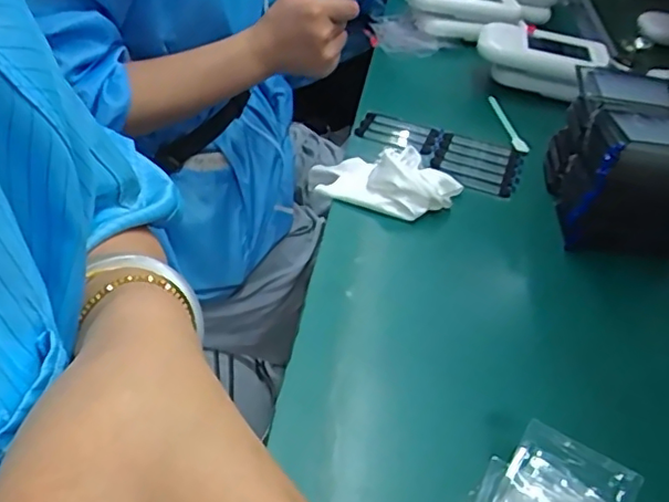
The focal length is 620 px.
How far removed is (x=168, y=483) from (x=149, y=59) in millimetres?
585

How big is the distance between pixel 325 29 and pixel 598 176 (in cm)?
28.2

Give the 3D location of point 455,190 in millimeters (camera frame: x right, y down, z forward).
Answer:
(108, -54, 554)

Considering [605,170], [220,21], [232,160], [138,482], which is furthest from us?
[232,160]

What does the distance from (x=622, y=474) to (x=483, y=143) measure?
0.42 m

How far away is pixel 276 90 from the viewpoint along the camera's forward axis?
0.84 metres

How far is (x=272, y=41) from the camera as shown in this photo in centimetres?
60.7

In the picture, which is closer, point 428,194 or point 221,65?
point 428,194

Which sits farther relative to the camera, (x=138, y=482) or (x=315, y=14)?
(x=315, y=14)

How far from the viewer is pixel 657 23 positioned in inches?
38.14

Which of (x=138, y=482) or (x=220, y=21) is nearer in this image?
(x=138, y=482)

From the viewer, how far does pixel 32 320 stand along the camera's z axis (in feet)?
0.55

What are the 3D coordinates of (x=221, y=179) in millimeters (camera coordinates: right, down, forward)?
(-131, -83, 724)

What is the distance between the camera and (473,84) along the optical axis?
28.58 inches

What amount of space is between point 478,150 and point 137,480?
1.862ft

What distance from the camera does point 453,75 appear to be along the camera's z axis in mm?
769

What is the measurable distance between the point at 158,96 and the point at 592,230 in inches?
18.09

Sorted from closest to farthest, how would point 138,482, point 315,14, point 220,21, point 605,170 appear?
point 138,482, point 605,170, point 315,14, point 220,21

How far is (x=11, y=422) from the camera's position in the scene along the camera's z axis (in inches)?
5.77

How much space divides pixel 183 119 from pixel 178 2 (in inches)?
5.74

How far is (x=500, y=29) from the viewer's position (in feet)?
2.45

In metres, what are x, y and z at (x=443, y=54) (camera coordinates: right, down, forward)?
(0.145, -0.261, 0.824)

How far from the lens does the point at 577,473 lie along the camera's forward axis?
31.8 cm
